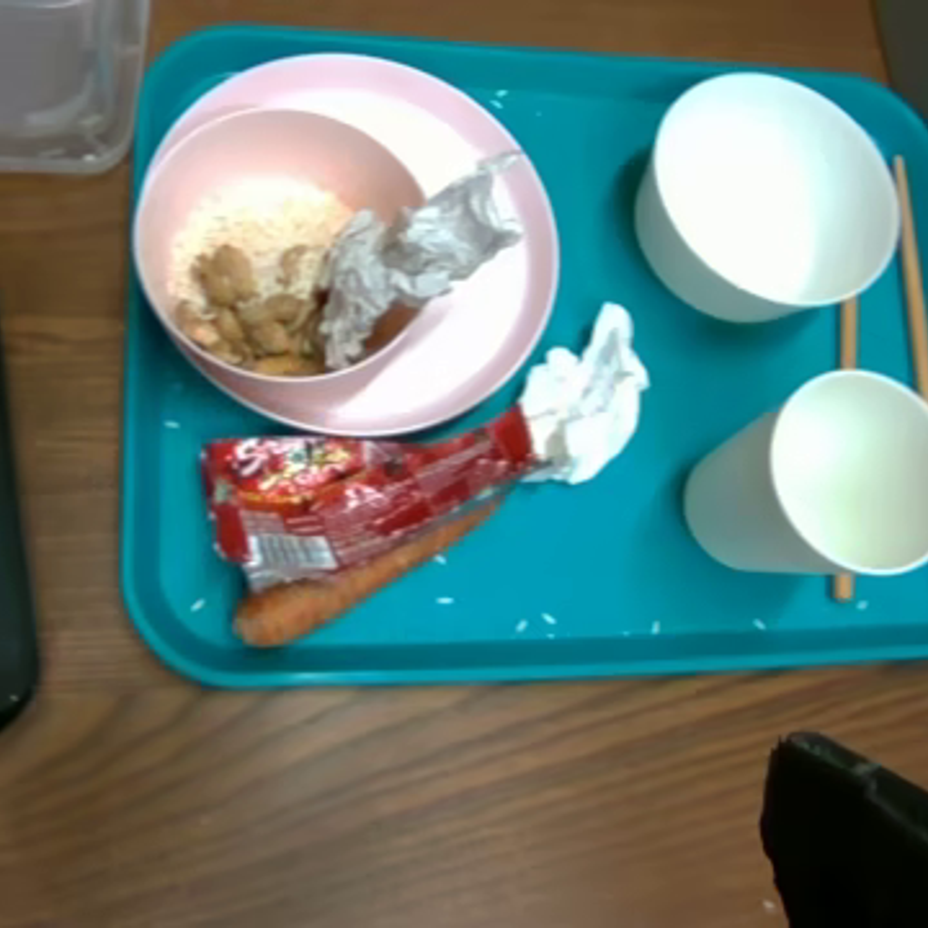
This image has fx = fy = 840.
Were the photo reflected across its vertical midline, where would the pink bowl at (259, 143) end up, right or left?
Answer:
right
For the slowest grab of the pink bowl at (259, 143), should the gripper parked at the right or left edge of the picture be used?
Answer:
right
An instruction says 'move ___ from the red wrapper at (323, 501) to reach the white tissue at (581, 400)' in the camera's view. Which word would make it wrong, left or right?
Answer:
left
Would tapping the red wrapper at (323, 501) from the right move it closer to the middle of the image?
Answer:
no
